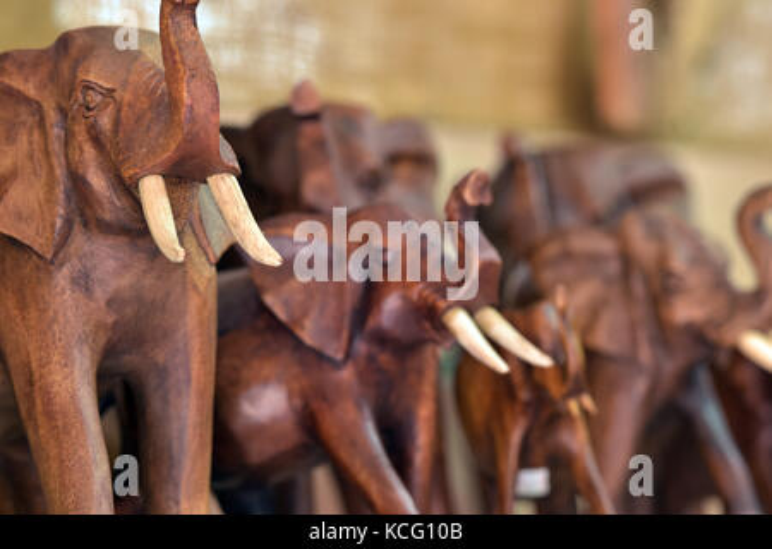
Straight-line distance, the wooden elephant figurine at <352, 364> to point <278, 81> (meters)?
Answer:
0.41 metres
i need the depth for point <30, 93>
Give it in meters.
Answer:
0.79 metres
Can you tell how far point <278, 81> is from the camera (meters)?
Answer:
1.23 metres
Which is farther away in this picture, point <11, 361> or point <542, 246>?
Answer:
point <542, 246>
